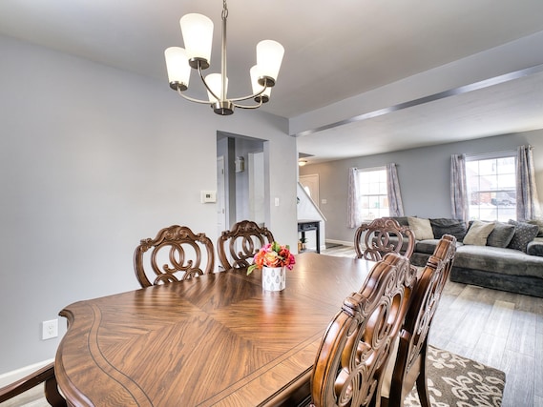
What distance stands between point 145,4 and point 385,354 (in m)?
2.03

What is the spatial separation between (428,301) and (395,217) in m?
4.85

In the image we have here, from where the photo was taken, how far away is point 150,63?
6.82 feet

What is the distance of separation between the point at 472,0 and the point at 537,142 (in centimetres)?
423

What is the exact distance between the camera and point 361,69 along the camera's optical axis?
7.18 feet

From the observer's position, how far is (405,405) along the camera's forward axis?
1.55 m

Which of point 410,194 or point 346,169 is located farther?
point 346,169

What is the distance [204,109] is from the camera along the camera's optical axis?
8.65ft

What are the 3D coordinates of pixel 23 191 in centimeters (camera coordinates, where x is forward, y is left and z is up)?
(177, 169, 9)

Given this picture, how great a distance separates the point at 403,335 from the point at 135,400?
0.90 m

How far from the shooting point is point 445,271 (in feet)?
3.57

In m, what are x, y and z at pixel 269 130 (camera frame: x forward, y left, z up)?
(3.25, 0.02, 0.93)

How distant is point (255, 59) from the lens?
80.1 inches

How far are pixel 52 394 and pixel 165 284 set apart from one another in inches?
22.1

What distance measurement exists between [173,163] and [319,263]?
1612 millimetres

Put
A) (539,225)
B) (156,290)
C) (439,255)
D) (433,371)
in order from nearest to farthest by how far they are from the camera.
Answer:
1. (439,255)
2. (156,290)
3. (433,371)
4. (539,225)

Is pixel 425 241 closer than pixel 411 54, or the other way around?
pixel 411 54

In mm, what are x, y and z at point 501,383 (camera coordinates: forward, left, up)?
(1661, -1512, -1184)

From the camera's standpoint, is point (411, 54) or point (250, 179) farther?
point (250, 179)

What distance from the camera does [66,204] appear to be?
1.92 m

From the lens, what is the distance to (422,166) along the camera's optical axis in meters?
5.52

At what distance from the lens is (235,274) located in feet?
5.27

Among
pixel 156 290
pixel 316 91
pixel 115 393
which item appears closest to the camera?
pixel 115 393
